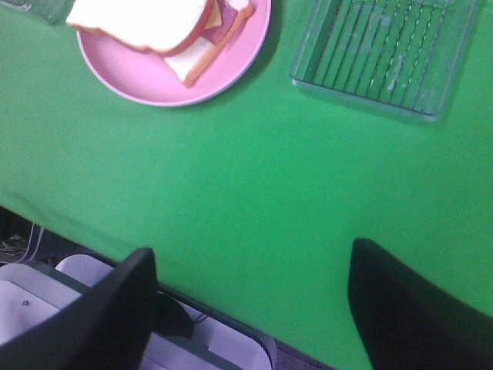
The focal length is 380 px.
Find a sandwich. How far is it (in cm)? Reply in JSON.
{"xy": [187, 31], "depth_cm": 36.6}
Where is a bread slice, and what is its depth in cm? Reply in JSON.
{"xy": [165, 27], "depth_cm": 37.1}
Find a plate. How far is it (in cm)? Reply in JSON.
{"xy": [139, 76], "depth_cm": 41.4}
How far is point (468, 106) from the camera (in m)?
0.359
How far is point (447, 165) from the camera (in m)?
0.355
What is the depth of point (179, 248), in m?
0.389
